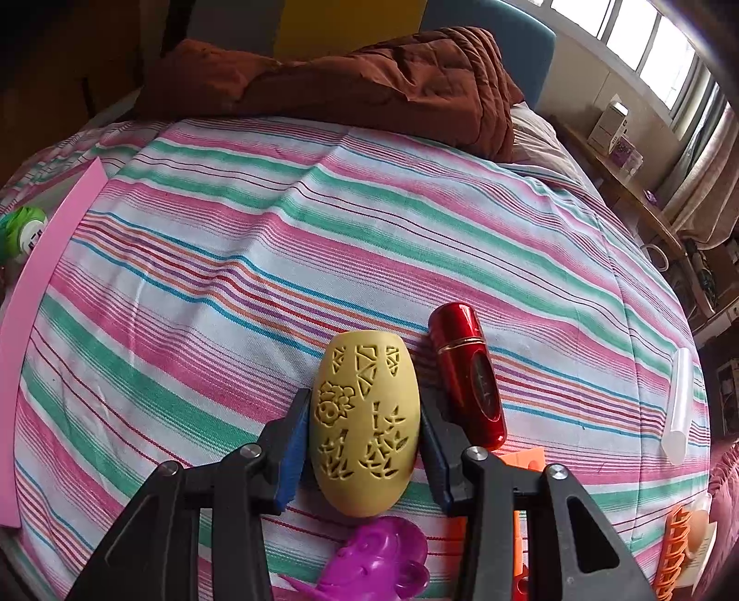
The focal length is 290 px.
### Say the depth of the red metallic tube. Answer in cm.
11.6 cm

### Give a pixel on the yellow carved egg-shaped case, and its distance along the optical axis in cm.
x=365, y=426, 9.3 cm

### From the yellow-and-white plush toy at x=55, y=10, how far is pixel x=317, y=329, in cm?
not in frame

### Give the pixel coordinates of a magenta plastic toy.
x=379, y=564

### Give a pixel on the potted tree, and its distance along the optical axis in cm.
not in frame

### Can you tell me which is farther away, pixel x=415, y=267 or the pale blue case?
not found

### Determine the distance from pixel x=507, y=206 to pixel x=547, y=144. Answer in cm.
26.5 cm

